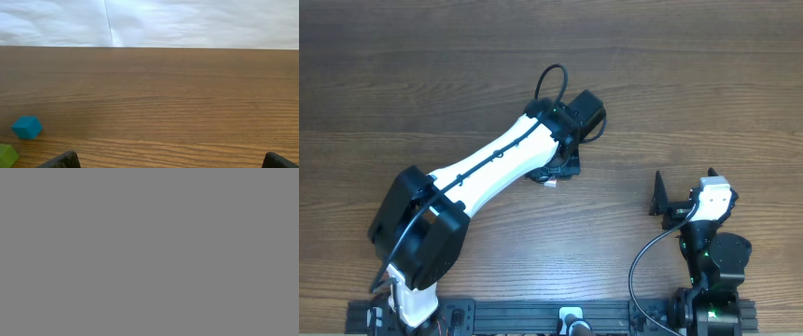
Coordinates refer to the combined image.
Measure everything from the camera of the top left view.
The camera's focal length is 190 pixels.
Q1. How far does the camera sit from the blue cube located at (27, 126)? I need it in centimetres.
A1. Around 30.0 centimetres.

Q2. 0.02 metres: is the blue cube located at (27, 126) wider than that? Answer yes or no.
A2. Yes.

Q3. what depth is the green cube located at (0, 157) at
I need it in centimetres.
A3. Around 25.0 centimetres.

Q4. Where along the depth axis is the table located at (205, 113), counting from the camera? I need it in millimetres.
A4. Around 357 millimetres.

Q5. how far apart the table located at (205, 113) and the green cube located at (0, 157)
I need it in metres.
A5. Around 0.314 metres.

